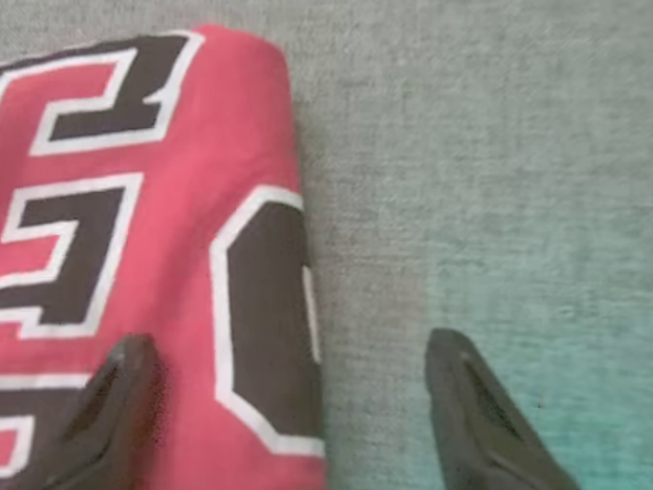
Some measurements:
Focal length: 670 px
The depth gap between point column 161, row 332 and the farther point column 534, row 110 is 3.0 centimeters.
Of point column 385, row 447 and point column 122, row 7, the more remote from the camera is point column 122, row 7.
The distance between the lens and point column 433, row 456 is 10.5 centimeters.
